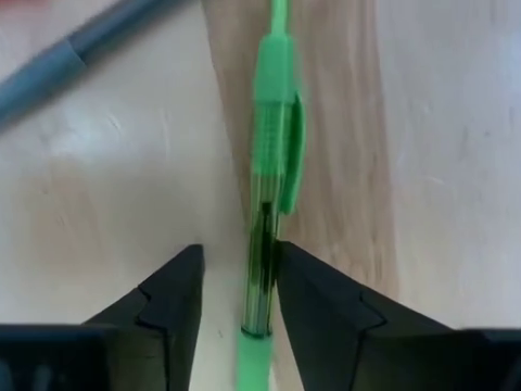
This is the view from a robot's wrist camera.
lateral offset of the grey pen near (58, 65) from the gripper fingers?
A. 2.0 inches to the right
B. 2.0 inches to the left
B. 2.0 inches to the left
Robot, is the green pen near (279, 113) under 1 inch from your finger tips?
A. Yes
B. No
B. No
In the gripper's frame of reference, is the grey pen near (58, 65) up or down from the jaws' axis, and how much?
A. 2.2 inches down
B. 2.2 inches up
B. 2.2 inches up
